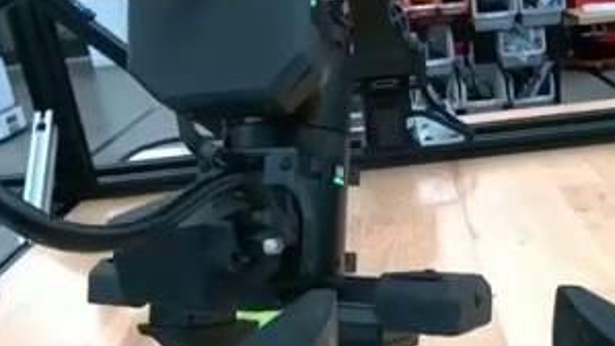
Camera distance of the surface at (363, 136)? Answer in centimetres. Approximately 75.6 cm.
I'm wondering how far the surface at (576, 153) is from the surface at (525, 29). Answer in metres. Around 1.575 m, point to point.
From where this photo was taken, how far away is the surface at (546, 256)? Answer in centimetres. Depth: 48.3 cm.
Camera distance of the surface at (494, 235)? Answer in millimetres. I'd estimate 531 mm.
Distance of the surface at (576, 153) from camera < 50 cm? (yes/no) No.
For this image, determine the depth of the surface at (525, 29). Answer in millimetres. The depth is 2127 mm.
